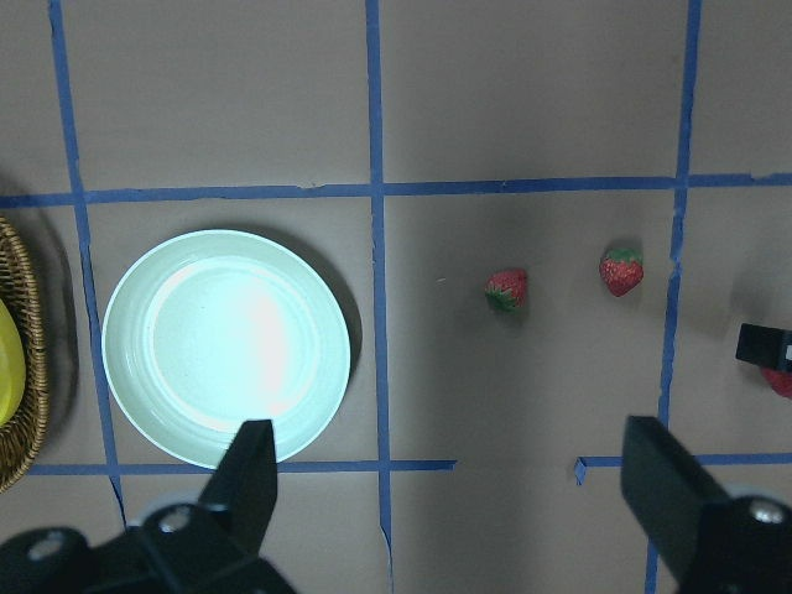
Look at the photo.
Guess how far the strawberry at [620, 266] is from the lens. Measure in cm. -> about 43.7 centimeters
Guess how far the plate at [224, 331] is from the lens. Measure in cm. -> about 47.3 centimeters
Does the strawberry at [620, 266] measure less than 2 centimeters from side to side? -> nope
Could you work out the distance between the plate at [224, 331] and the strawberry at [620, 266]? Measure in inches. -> about 12.5 inches
